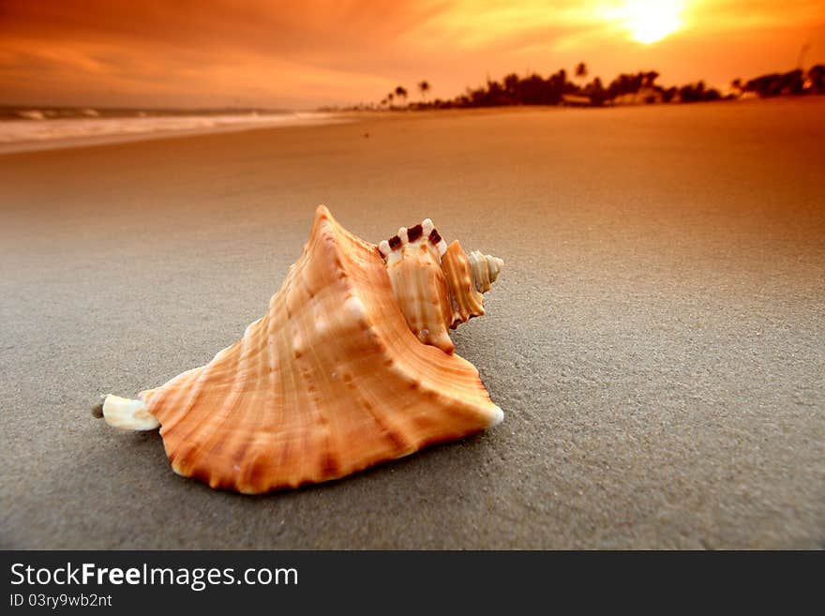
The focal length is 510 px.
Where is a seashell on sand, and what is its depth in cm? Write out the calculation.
Pixel: (331, 368)
Endpoints: (168, 456), (500, 267)
Span in the image = √((500 - 168)² + (456 - 267)²) = 382 px
True span ≈ 14.5 cm
Distance = focal length × true span / span in the image = 510 × 14.5 / 382 = 19.4 cm
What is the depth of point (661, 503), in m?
0.17
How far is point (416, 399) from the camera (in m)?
0.19
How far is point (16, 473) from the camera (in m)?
0.20
